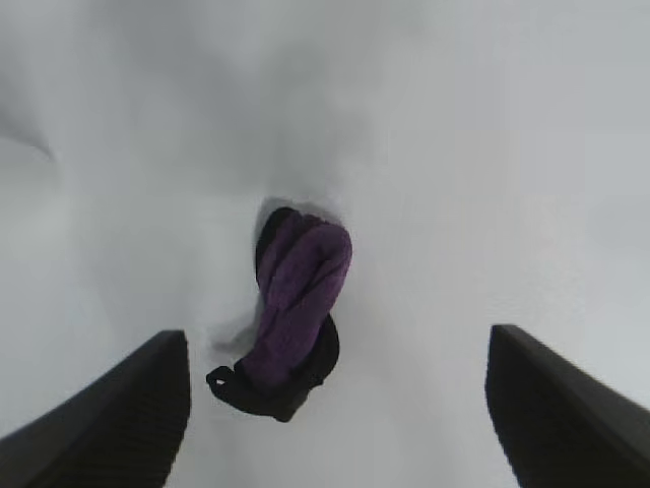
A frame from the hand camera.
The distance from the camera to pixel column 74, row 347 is 0.31m.
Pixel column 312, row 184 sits 0.28m from the camera.
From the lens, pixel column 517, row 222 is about 0.27m away.
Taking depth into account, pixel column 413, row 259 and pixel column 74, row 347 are 0.21m apart.
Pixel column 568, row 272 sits 0.27m from the camera.
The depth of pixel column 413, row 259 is 0.27m.
